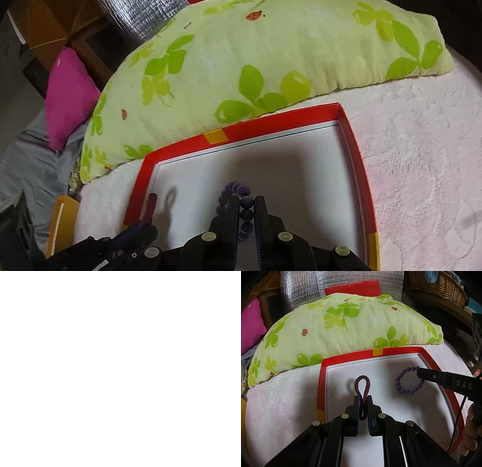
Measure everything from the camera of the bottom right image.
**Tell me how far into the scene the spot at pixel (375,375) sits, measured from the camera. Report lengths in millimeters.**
Roughly 188 mm from the viewpoint.

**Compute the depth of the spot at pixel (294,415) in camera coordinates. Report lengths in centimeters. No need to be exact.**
Depth: 14 cm.

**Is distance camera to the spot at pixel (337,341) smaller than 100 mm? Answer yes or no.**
No.

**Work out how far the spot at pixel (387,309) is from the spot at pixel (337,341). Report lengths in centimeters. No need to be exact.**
approx 17 cm

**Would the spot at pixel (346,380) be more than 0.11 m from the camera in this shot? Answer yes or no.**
Yes.

